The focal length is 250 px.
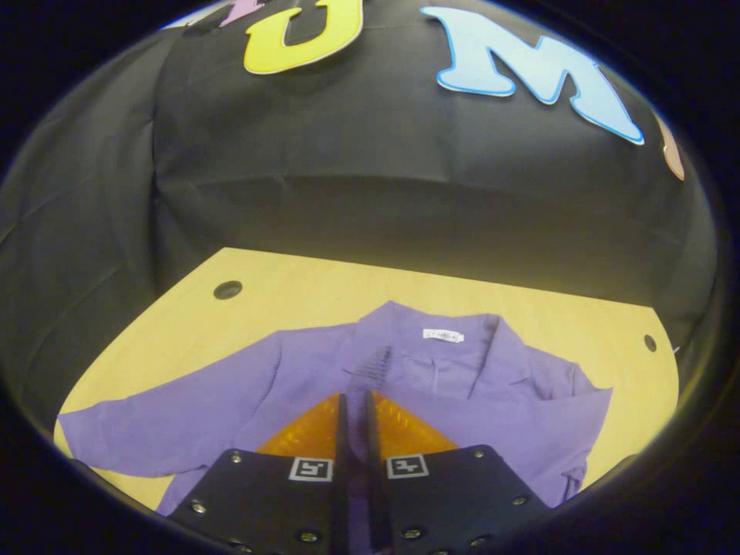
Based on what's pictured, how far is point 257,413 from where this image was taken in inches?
7.73

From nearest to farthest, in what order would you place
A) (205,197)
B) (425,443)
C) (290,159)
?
(425,443), (290,159), (205,197)

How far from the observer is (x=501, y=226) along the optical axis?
1.137 ft

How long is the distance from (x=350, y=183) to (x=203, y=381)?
39.3 cm

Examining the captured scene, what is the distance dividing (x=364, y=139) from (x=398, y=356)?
36.0 centimetres

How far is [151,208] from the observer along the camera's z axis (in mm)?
552

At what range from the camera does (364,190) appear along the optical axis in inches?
15.11

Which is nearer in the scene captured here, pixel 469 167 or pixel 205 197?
pixel 469 167

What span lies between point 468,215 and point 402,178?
0.121 meters

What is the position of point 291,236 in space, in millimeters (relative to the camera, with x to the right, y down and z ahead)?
(-158, -96, 479)

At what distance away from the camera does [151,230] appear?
0.574m

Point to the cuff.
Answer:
(79, 436)

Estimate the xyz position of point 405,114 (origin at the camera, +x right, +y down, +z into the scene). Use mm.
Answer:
(58, -280, 297)

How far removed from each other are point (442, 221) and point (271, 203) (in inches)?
12.92

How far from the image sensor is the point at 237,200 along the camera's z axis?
47.0 centimetres

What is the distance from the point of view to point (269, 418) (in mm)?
192

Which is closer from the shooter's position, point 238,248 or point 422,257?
point 422,257

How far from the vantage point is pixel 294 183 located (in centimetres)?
41.2
